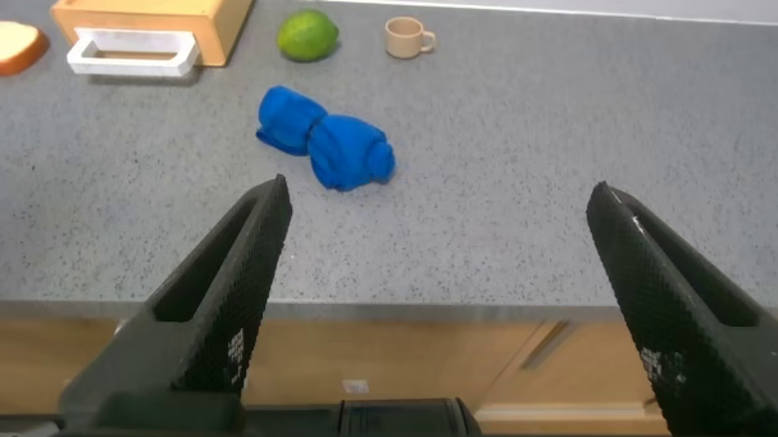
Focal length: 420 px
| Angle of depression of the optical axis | 54 degrees |
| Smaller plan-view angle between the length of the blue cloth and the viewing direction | 55 degrees |
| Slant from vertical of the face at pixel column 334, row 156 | 40 degrees |
